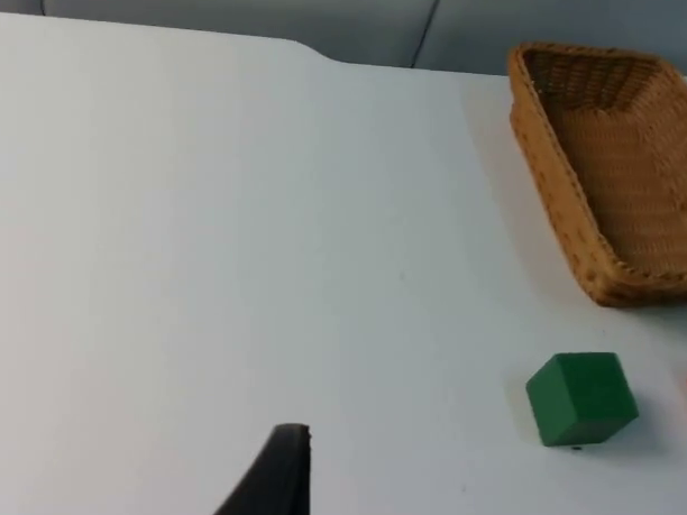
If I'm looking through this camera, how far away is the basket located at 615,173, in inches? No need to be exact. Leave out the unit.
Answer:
28
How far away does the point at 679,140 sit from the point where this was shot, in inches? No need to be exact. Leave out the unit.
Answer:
27
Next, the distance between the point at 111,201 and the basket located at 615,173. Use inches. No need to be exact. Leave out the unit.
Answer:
19
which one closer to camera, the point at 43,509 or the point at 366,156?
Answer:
point at 43,509
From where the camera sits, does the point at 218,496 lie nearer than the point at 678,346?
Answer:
Yes
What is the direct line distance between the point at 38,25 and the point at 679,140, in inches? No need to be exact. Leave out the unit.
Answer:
25
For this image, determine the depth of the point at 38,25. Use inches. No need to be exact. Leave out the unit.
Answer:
26
